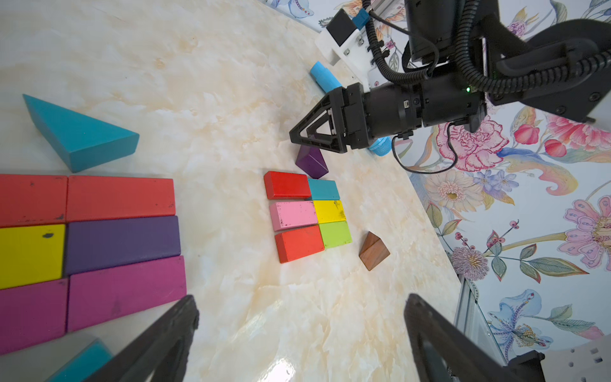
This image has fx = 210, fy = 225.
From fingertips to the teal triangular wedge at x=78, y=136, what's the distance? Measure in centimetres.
17.1 cm.
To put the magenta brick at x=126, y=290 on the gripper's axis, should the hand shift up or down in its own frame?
Down.
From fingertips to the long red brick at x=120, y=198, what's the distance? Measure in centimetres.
14.7 cm.
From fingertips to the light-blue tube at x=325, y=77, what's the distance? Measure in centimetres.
42.0 cm.
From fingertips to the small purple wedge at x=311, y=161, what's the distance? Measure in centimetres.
22.1 cm.
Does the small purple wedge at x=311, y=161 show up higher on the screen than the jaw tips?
Yes.
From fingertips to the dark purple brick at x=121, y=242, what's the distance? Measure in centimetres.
13.2 cm.
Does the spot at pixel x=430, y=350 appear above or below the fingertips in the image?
Below.
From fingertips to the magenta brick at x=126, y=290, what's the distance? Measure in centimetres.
12.1 cm.
